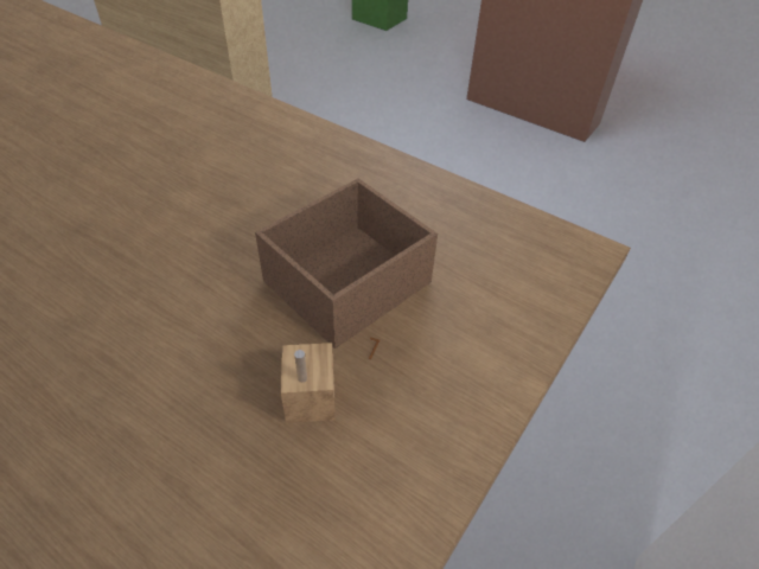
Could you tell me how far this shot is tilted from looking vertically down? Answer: About 43°
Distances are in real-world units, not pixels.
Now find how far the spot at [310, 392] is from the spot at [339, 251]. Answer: About 27 cm
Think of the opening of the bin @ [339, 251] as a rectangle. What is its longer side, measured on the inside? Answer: About 16 cm
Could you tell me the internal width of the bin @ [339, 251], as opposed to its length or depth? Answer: About 14 cm
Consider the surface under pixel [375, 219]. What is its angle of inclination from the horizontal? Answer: About 90°
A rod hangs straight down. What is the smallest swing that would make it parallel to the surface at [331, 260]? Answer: About 90°
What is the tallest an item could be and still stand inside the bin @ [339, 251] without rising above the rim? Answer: About 8 cm
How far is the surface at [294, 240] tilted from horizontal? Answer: About 90°
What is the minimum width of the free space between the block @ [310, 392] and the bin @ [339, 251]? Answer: About 4 cm
